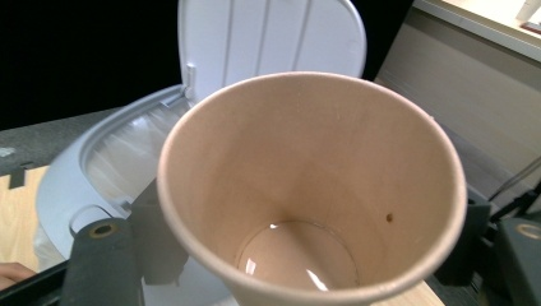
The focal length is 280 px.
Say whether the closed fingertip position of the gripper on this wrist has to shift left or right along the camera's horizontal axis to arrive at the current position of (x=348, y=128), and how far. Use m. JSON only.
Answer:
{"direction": "right", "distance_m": 0.019}

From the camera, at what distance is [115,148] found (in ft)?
0.820

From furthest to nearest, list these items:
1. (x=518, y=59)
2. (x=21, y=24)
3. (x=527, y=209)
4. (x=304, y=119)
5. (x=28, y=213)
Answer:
(x=518, y=59), (x=21, y=24), (x=527, y=209), (x=28, y=213), (x=304, y=119)

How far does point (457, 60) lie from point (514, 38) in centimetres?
22.5

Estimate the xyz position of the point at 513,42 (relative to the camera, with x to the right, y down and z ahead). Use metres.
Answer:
(0.963, -0.435, 1.090)

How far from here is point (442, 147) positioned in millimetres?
70

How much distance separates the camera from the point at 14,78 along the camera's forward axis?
3.633ft

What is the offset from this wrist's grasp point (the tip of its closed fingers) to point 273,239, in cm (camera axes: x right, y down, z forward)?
(-0.7, 3.8, 3.0)

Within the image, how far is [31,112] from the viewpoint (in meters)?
1.231

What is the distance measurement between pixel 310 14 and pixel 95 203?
19.2cm

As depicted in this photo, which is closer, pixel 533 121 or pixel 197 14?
pixel 197 14

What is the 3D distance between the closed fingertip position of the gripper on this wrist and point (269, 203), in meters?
0.033

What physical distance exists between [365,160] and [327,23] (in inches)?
5.04

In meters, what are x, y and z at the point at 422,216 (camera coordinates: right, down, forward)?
(0.042, 0.017, 0.075)

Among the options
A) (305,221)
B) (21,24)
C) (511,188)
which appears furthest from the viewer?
(511,188)

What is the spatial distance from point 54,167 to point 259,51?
178mm

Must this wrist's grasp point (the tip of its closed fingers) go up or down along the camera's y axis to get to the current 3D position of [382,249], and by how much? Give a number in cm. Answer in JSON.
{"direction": "down", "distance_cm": 2.8}

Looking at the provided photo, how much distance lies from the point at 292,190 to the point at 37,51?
138.3 cm

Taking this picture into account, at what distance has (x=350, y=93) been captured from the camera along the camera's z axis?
9.2 centimetres

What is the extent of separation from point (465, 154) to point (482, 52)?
487 mm

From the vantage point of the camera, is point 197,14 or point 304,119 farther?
point 197,14

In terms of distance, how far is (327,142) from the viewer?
0.111m

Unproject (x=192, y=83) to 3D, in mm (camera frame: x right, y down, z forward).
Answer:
(-78, -69, 277)

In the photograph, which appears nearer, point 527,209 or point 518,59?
point 527,209

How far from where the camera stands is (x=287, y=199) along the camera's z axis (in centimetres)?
14.2

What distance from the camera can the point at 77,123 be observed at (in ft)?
4.789

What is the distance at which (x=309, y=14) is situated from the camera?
193 mm
